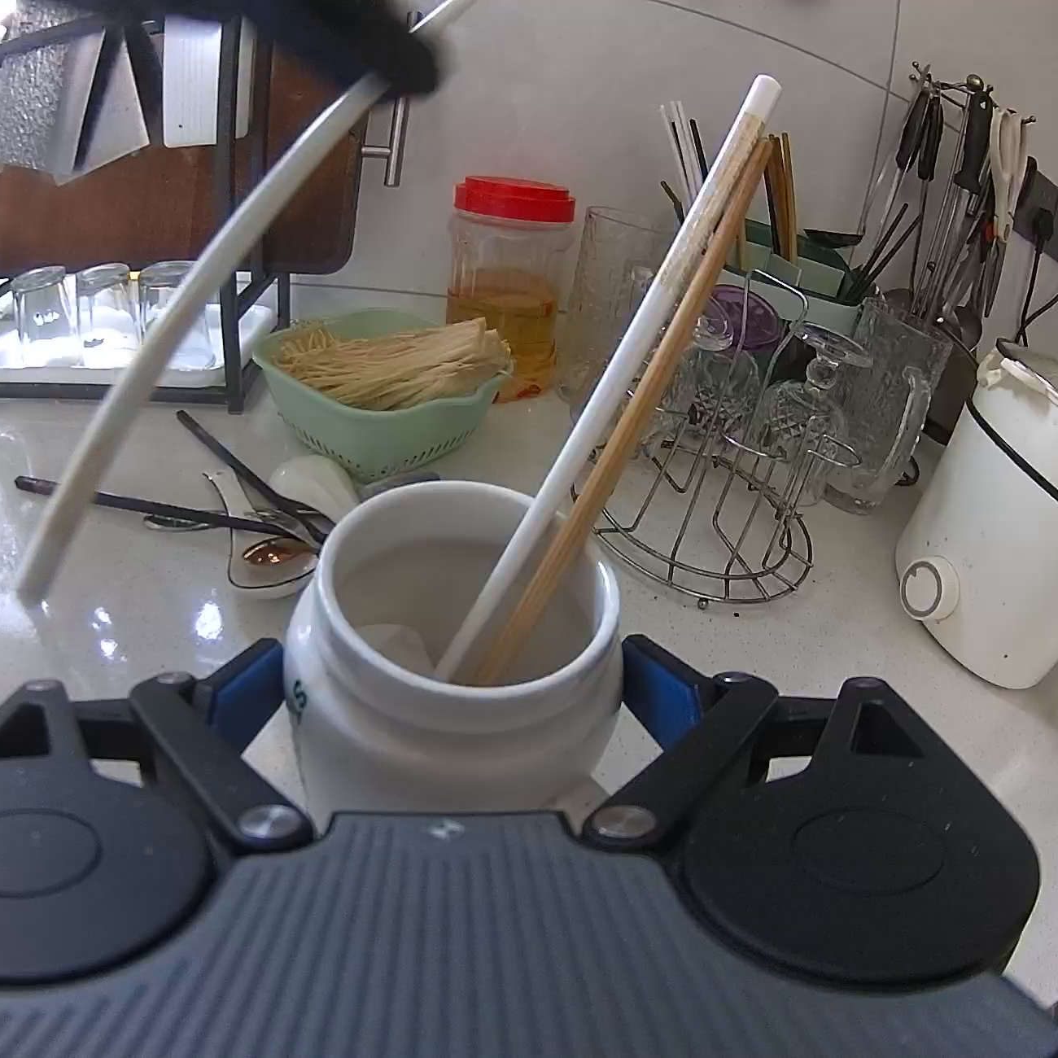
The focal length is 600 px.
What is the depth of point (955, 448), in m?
0.286
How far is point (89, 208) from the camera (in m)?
0.402
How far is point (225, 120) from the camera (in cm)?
29.4
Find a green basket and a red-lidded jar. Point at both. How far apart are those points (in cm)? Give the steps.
Green basket: pixel (373, 446), depth ≈ 32.6 cm
Red-lidded jar: pixel (509, 225), depth ≈ 39.8 cm
Difference in the image plane ≈ 18.7 cm
Depth difference = 39.8 - 32.6 = 7.2 cm
Straight-line distance = sqrt(difference in the image plane^2 + depth difference^2) = sqrt(18.7^2 + 7.2^2) = 20.0 cm
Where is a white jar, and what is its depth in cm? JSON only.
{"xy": [387, 736], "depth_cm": 9.5}
